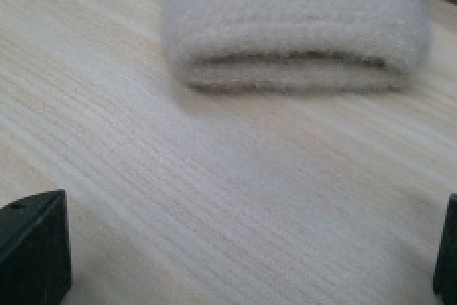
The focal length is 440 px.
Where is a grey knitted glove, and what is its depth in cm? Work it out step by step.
Location: (293, 11)
Endpoints: (165, 13), (423, 13)
Apparent span = 423 - 165 = 258 px
Actual span ≈ 7.0 cm
Depth = focal length × actual span / apparent span = 440 × 7.0 / 258 = 11.9 cm
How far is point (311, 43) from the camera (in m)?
0.113
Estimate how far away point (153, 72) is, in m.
0.131
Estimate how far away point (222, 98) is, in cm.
12.6
